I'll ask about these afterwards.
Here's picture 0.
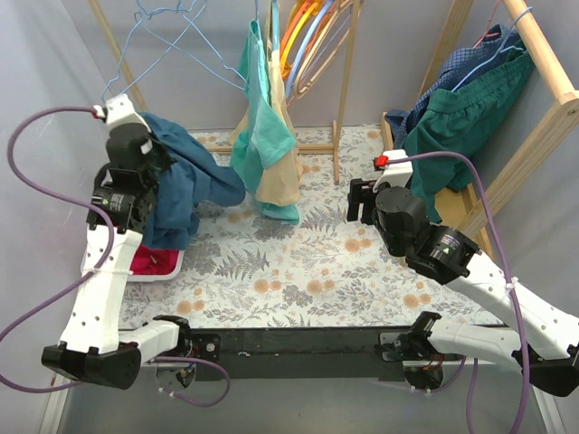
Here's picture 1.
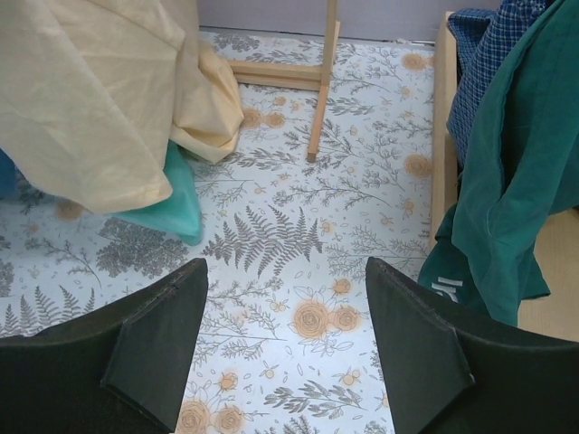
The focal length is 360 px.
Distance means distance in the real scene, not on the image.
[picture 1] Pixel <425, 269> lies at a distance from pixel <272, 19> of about 500 millimetres.
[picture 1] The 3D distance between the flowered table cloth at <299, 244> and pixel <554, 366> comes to 419 millimetres.
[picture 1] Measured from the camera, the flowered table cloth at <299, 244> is 464 millimetres away.
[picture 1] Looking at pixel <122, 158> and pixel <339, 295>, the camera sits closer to pixel <122, 158>.
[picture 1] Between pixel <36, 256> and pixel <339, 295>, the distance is 398 millimetres.
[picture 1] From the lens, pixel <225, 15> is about 623 millimetres away.
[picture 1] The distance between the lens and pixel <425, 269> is 395 millimetres.
